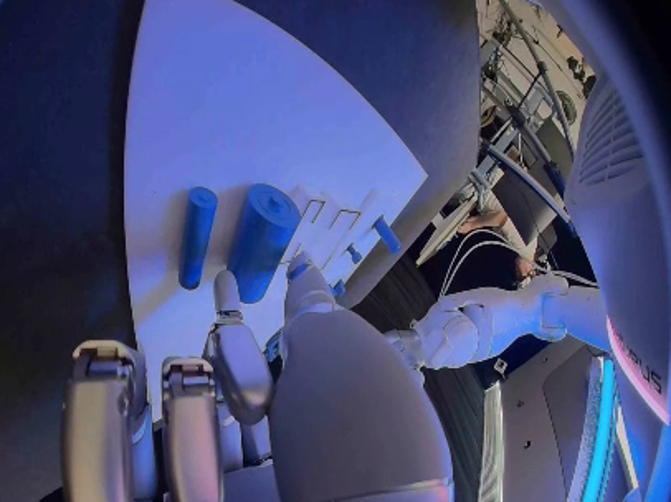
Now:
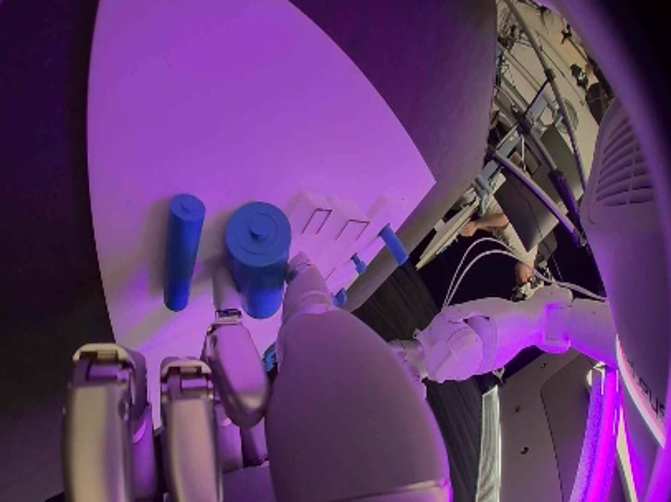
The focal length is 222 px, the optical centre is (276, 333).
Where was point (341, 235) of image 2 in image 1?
[334, 224]
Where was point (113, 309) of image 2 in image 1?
[133, 290]
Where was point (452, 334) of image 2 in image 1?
[447, 322]
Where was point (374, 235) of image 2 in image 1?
[368, 226]
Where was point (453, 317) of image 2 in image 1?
[449, 306]
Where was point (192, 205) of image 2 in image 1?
[207, 196]
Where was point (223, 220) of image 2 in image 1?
[234, 205]
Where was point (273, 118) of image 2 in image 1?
[273, 123]
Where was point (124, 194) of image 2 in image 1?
[152, 184]
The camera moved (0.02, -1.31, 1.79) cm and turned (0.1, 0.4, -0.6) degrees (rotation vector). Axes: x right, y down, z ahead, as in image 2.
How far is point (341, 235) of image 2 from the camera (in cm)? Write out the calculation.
Match in image 1: (334, 224)
Lens distortion: too large to triangulate
Depth by eye ≈ 16.2 cm
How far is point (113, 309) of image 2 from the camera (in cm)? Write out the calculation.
Match in image 1: (133, 290)
Lens distortion: too large to triangulate
Depth by eye ≈ 10.1 cm
